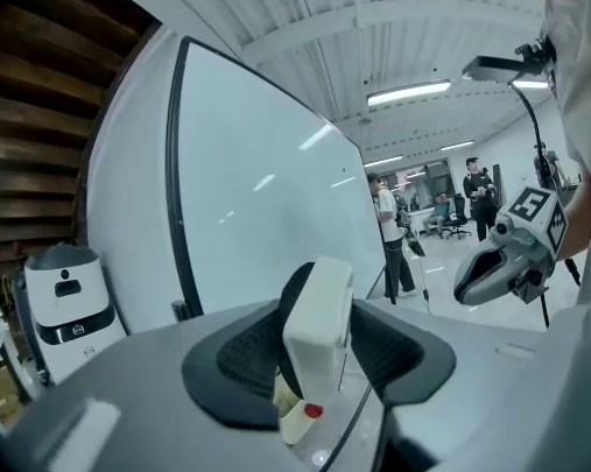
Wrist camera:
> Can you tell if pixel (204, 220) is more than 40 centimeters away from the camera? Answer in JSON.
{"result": false}
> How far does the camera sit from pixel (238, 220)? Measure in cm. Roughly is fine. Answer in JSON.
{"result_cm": 34}
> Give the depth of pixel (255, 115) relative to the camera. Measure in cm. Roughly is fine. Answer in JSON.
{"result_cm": 41}
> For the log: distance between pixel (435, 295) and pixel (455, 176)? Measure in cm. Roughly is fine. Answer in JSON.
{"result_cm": 436}
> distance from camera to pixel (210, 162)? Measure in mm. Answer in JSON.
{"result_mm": 302}
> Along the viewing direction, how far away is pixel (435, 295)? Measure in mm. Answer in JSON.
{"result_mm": 1773}
